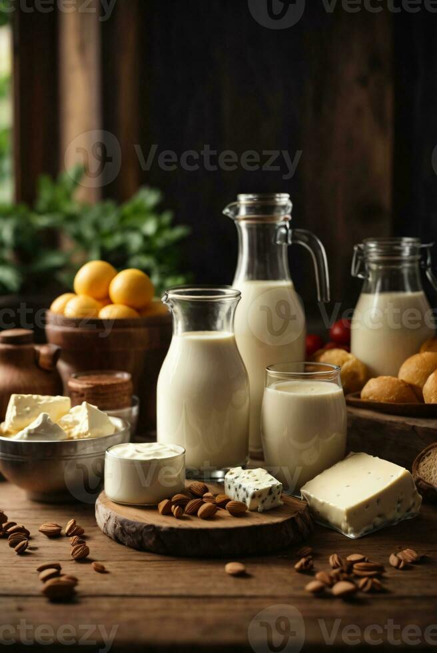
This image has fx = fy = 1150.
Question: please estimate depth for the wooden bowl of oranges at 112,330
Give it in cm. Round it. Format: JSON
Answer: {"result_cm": 129}

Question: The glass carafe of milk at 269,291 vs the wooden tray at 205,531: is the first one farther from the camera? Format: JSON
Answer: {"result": true}

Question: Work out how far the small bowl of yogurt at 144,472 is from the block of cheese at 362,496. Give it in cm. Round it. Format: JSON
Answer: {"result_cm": 20}

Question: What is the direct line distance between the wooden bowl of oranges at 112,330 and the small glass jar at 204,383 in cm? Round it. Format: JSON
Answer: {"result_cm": 21}

